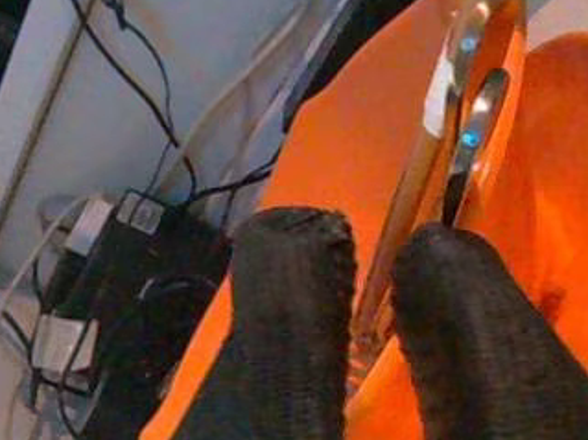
**Question:** I'd like to know the distance between the surface at column 104, row 288 and the surface at column 187, row 225. Measure in inches.
**Answer:** Approx. 3.4in

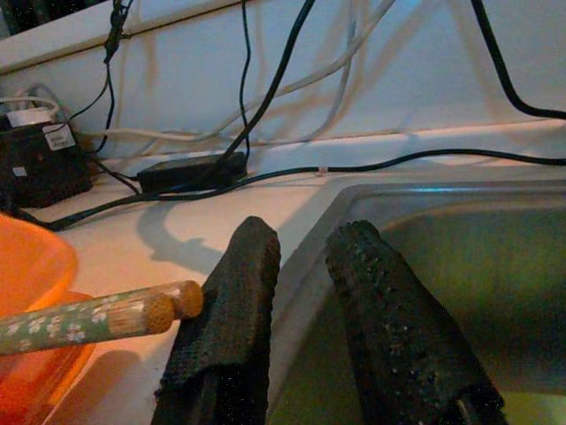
**Question:** I'd like to know the distance between the surface at column 22, row 20 and the surface at column 320, row 307. Measure in inches.
**Answer:** Approx. 26.7in

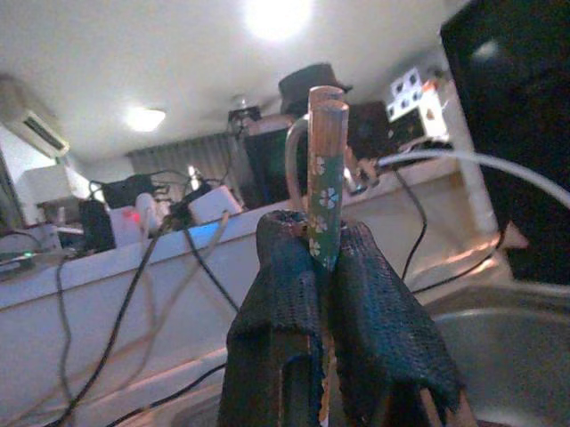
**Question:** I'd like to know the distance between the surface at column 413, row 270 and the surface at column 160, row 181. Measure in inches.
**Answer:** Approx. 19.0in

